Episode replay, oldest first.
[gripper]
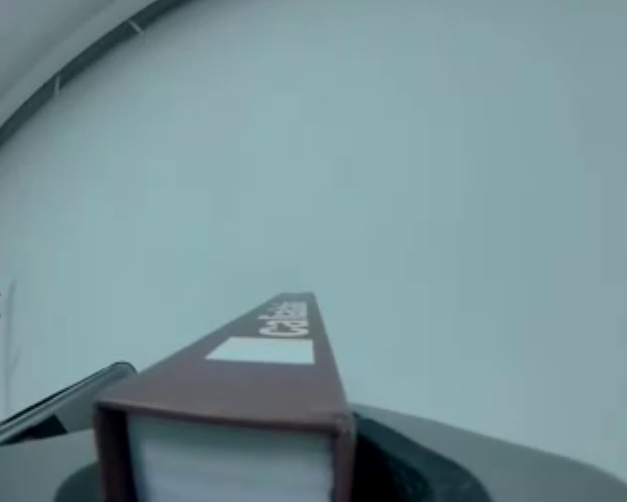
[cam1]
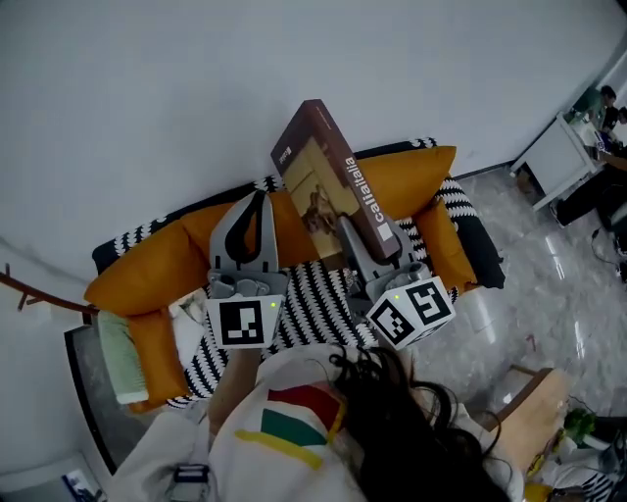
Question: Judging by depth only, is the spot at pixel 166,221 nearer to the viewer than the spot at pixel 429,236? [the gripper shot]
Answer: Nope.

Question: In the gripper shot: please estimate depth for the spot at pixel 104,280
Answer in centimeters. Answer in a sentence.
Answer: The spot at pixel 104,280 sits about 67.6 centimetres away.

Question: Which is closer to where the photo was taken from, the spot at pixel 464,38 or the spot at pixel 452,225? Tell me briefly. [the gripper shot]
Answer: Should be the spot at pixel 452,225.

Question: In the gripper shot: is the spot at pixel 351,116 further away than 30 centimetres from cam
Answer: Yep.

